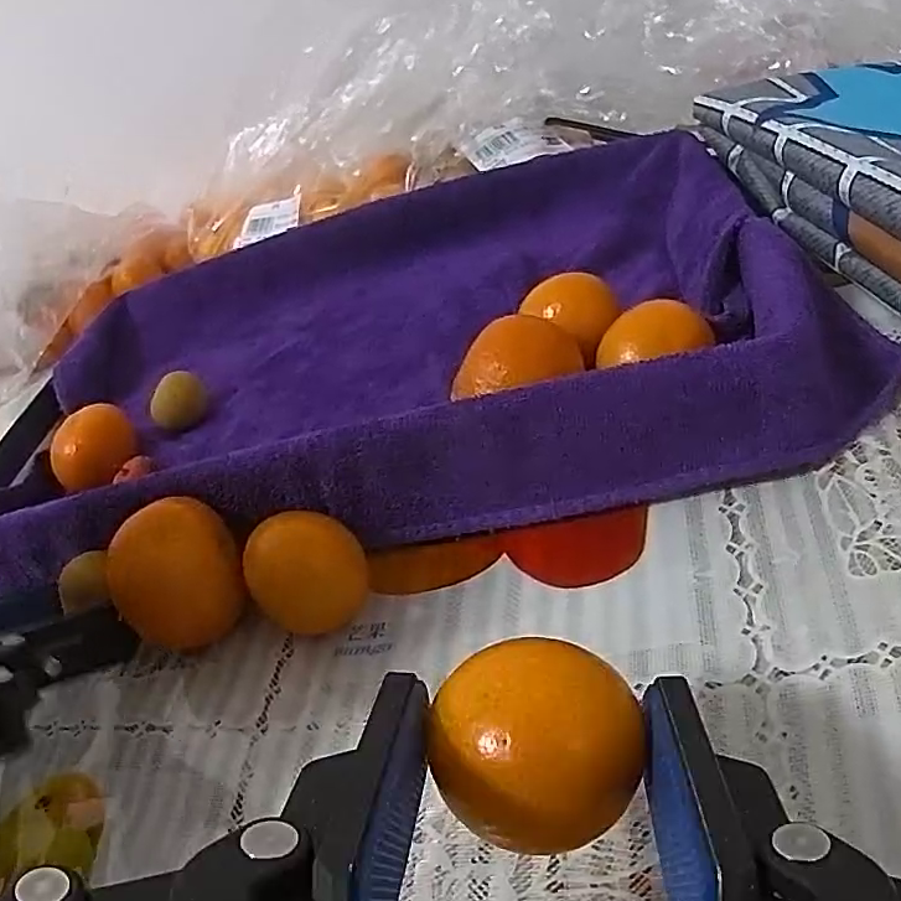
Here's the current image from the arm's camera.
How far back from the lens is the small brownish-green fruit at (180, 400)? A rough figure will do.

~12 in.

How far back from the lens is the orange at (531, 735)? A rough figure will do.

~4 in.

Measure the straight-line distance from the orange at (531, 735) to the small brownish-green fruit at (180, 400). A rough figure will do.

~10 in.

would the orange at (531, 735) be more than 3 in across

No.

